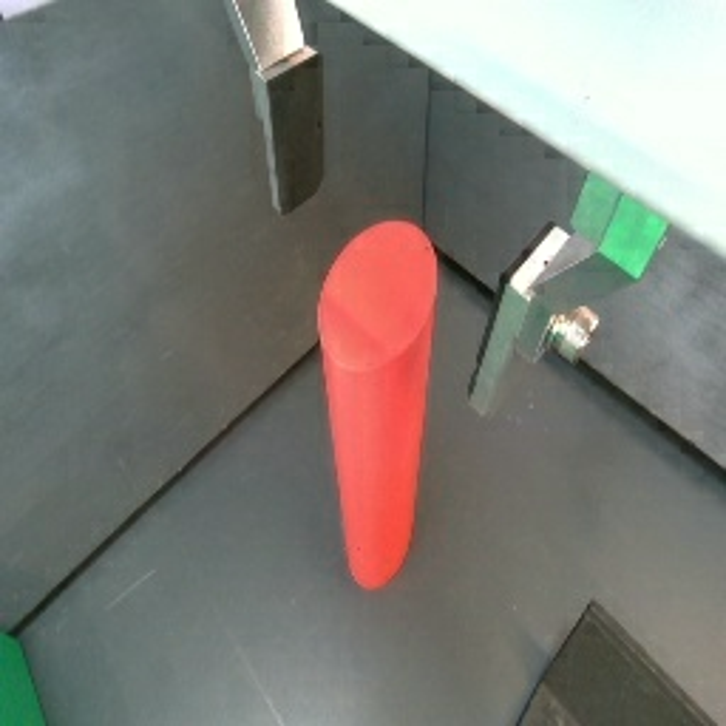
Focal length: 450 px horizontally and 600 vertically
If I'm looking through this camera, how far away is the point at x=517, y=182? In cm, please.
32.9
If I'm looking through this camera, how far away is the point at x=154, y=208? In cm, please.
26.9
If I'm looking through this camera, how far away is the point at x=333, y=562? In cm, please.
25.6
